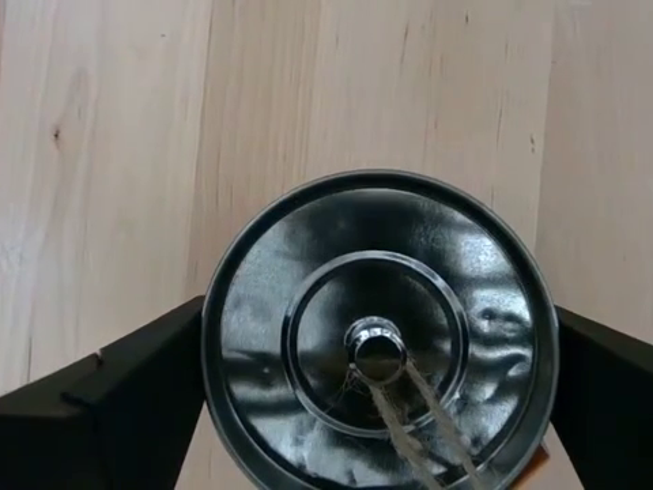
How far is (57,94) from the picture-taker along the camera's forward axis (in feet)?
0.62

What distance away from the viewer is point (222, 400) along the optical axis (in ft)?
0.30

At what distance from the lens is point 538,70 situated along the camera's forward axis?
6.69 inches

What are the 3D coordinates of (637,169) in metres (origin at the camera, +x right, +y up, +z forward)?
(0.119, 0.029, 0.167)

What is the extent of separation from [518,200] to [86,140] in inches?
7.09

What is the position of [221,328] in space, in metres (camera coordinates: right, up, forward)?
(-0.022, -0.018, 0.092)

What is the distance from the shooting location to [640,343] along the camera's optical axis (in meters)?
0.08

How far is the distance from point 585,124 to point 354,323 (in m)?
0.14

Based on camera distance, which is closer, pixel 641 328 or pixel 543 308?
pixel 543 308

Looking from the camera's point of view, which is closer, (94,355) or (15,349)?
(94,355)

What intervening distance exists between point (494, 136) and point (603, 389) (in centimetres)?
11.7

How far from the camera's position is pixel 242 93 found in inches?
7.10

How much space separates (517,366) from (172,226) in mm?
144

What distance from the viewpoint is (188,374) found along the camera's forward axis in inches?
3.43

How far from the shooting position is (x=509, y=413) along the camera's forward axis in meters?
0.09

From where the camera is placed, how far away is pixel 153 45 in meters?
0.18

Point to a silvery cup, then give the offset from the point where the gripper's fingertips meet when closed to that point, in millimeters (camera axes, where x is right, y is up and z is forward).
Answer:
(377,334), offset (-1, 0, -22)

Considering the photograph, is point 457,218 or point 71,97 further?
point 71,97
